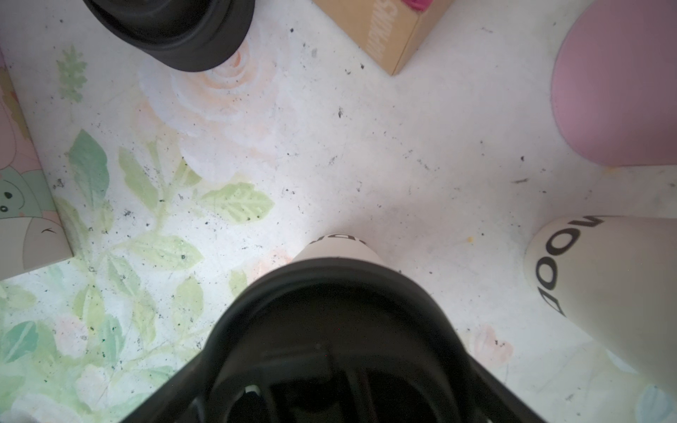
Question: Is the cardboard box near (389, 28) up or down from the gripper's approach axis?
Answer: up

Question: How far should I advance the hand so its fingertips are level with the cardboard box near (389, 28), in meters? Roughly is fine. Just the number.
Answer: 0.08

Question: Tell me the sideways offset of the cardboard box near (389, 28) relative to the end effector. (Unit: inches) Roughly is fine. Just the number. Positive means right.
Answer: 1

